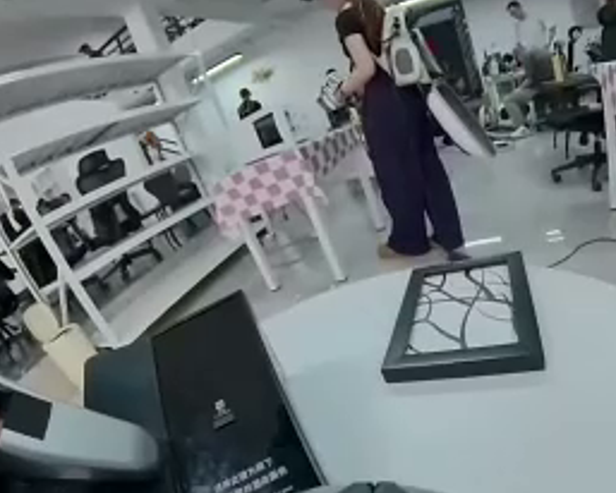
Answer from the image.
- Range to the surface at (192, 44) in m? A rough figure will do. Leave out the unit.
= 5.9
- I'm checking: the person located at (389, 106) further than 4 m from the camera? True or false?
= false
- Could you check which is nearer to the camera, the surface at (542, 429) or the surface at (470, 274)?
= surface at (542, 429)
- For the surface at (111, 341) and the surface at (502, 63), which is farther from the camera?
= surface at (502, 63)
